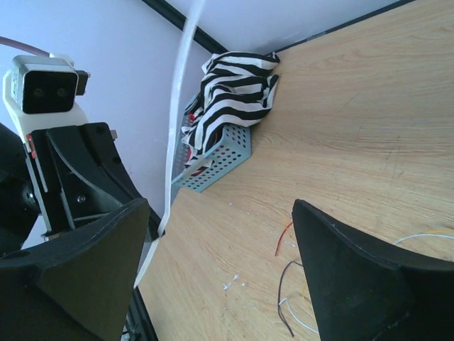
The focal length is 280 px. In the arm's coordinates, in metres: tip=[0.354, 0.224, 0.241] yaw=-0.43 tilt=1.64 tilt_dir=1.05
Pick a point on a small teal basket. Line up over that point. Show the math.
Small teal basket: at (230, 152)
Where the gripper would land: (424, 306)
Error right in the image: about -0.188 m
Error up in the image: about 0.342 m
Image right, in the arm's axes = (cos(yaw), sin(yaw)) = (cos(-0.43), sin(-0.43)) = (0.909, -0.417)
Image up, in the arm's axes = (-sin(yaw), cos(yaw)) = (0.417, 0.909)
Move = error right * image right + error up * image up = -0.188 * (0.909, -0.417) + 0.342 * (0.417, 0.909) = (-0.028, 0.389) m
Target = tip + move = (0.354, 0.224) + (-0.028, 0.389) = (0.326, 0.613) m
Distance to move = sqrt((-0.028)^2 + 0.389^2) = 0.390 m
Already lined up (within 0.02 m)? 0.390 >= 0.02, so no
